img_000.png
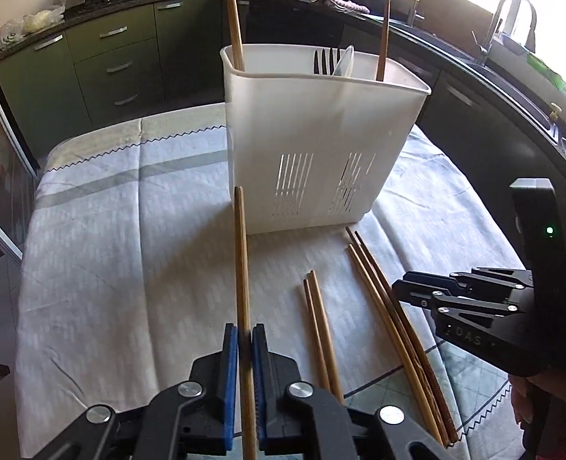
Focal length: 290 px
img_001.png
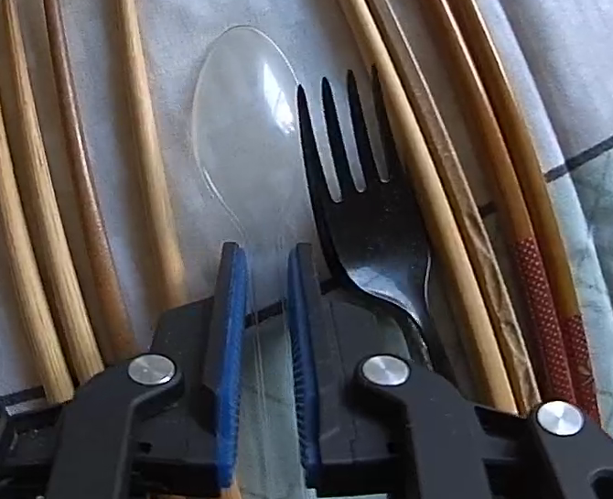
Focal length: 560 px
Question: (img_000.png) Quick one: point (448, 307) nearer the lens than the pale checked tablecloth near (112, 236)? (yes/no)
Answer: Yes.

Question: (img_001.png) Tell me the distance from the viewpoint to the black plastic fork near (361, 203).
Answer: Roughly 5.3 in.

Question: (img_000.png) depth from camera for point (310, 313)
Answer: Roughly 9.2 in.

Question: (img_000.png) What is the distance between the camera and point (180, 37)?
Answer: Roughly 52.3 in.

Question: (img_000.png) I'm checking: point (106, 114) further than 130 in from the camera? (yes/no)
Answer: No.

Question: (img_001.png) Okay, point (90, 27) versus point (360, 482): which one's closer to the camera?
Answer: Point (360, 482).

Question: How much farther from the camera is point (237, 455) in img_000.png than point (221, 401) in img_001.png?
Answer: 3.0 in.

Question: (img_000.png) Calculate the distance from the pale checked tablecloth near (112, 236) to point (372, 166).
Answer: Roughly 9.8 in.

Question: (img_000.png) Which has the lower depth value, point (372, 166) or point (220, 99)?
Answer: Point (372, 166).

